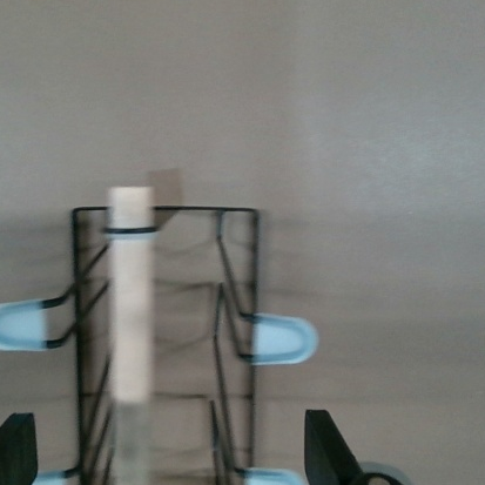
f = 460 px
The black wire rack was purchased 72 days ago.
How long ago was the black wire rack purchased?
The black wire rack was purchased 72 days ago.
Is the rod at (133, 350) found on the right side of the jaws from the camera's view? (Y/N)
N
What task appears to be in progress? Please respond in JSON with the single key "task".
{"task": "placing a white rod in a black wire rack or removing it"}
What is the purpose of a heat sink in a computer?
A heat sink draws heat away from components such as the processor to prevent them from overheating.
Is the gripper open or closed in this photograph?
It is open.
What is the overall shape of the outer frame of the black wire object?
Rectangular
